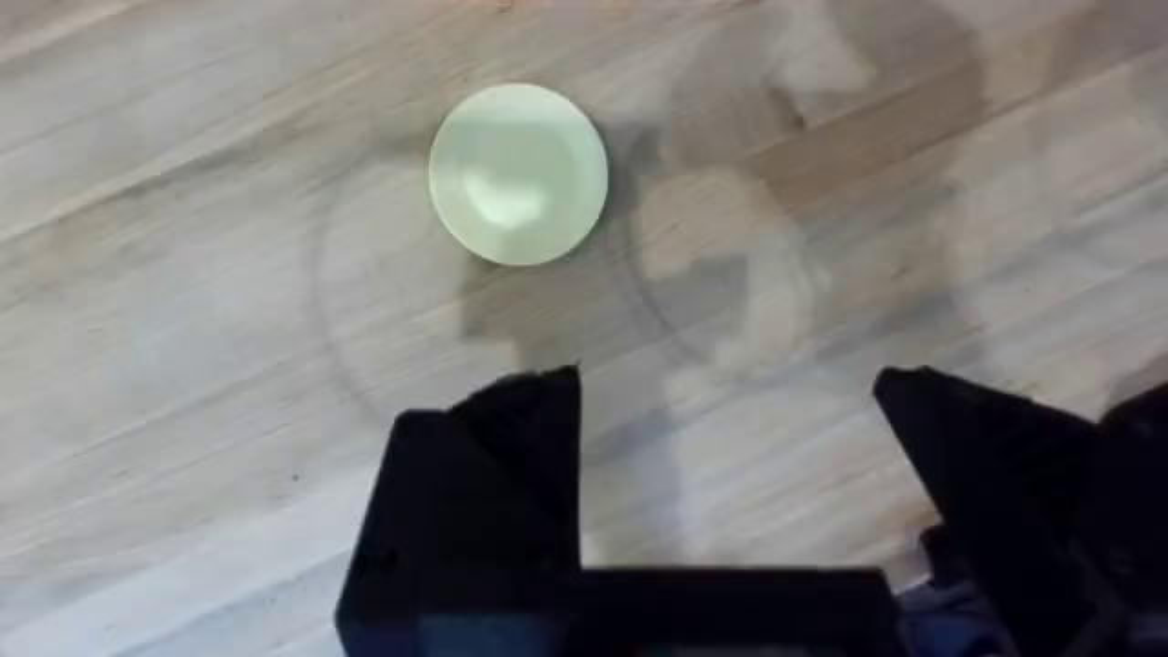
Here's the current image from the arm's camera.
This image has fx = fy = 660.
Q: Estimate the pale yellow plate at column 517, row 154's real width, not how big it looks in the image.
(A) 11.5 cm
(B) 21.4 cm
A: (A) 11.5 cm
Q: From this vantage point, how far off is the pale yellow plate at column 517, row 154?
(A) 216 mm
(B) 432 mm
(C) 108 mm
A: (B) 432 mm
